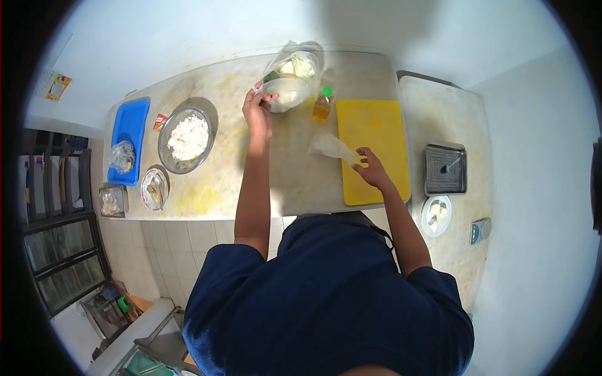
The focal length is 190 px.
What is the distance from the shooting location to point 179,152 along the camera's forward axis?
698 mm

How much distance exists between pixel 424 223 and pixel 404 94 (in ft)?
2.066

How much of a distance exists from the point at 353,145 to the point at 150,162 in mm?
991

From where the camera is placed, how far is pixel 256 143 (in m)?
0.435

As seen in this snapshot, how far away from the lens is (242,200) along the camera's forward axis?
434 mm

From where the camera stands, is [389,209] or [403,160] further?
[403,160]

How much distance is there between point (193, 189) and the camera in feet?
2.414

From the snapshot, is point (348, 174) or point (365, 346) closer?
point (365, 346)

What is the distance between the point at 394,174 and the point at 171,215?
1.043 m

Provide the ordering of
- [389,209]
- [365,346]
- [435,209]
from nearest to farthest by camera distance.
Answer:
[365,346]
[389,209]
[435,209]

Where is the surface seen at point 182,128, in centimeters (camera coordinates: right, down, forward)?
(-57.4, -25.9, 68.2)

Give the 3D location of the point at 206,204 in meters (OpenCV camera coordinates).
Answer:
(-0.458, 0.073, 0.745)

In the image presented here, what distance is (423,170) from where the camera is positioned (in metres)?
0.784

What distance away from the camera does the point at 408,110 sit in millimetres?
773

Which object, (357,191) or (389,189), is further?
(357,191)

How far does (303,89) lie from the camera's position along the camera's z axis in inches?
23.27

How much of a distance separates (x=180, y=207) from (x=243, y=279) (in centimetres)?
69.9

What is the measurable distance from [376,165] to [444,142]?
0.570 m

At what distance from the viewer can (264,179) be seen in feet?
1.499

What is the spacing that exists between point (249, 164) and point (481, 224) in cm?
127.3

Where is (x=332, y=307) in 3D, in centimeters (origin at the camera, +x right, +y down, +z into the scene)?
(2.4, 14.3, 19.8)

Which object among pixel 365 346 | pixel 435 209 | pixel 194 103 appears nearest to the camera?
pixel 365 346

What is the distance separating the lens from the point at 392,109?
0.764 m
